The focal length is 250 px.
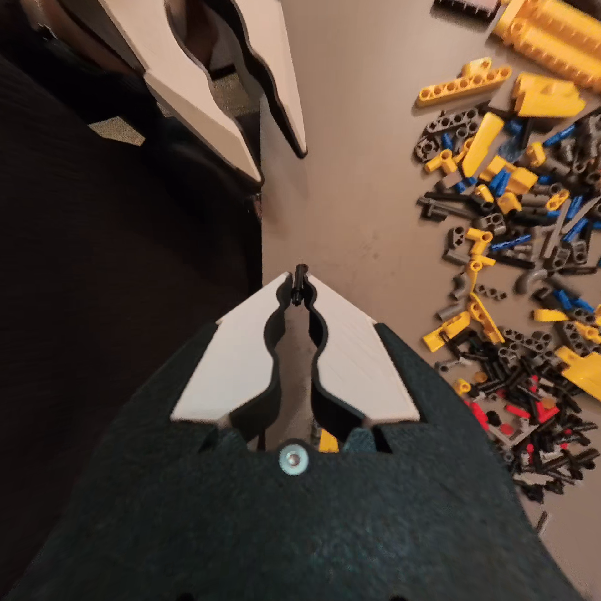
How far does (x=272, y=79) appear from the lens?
12.3 centimetres

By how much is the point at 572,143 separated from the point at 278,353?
0.247 metres

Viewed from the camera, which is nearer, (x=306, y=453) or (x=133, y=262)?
(x=306, y=453)

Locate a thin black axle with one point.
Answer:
(298, 285)

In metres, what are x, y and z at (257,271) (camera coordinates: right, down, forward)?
(-0.038, -0.026, 0.224)

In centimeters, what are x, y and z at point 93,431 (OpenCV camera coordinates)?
(-12.9, 8.2, 15.8)

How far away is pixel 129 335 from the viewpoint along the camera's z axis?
16.7cm

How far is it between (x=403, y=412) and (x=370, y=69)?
0.221 m

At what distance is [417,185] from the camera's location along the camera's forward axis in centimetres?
18.3

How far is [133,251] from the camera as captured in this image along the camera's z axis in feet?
0.571

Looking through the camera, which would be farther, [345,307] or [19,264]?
[19,264]

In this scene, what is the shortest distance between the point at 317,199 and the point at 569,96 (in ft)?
0.548

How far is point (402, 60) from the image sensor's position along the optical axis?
17.3cm

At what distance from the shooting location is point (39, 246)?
0.442 feet

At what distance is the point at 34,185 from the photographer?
137 millimetres

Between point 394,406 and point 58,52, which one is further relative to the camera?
point 58,52

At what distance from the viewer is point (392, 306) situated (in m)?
0.197

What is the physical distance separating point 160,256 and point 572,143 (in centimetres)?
28.8
